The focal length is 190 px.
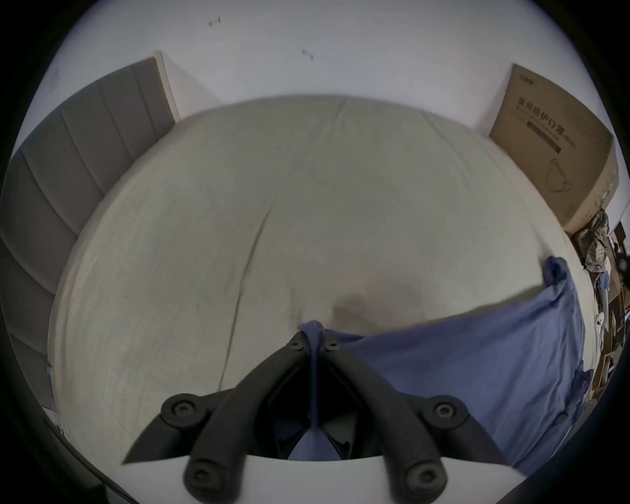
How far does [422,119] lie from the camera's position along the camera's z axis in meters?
0.433

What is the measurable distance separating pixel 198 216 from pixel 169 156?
0.289 metres

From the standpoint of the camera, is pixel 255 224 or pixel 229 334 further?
pixel 255 224

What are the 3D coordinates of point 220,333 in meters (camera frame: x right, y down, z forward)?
(-0.075, 0.064, 0.127)

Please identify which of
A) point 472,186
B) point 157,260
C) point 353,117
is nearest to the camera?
point 157,260

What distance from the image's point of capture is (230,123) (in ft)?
1.224

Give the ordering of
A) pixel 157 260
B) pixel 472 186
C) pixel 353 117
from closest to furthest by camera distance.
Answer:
1. pixel 157 260
2. pixel 472 186
3. pixel 353 117

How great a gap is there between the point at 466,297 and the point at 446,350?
57 millimetres

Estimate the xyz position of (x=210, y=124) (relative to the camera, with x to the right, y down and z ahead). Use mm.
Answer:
(-302, -371, 398)

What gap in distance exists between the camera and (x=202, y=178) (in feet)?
0.768

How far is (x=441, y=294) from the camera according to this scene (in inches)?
5.63

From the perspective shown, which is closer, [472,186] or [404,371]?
[404,371]

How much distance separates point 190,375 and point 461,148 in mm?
648

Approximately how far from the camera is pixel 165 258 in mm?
161

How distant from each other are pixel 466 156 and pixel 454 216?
0.281 m

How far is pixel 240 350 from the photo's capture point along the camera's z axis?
121 mm

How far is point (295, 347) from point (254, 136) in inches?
14.61

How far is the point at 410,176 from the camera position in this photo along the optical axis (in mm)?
234

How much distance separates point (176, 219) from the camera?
191 millimetres

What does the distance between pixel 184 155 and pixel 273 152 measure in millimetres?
218

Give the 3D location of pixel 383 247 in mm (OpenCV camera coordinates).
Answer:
(65, -5, 169)

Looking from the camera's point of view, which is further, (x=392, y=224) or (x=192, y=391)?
(x=392, y=224)

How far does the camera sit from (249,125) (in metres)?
0.348
